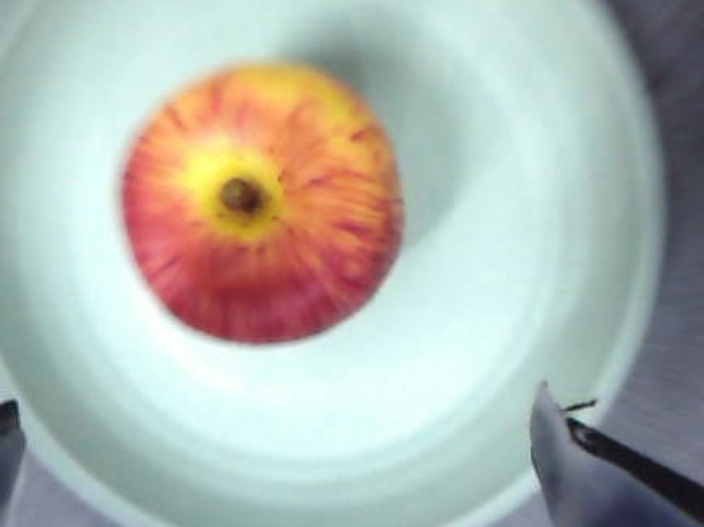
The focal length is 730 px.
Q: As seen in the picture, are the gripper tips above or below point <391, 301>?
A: below
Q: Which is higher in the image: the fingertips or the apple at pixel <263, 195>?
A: the apple at pixel <263, 195>
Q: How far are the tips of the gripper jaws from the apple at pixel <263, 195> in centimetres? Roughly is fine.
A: 6
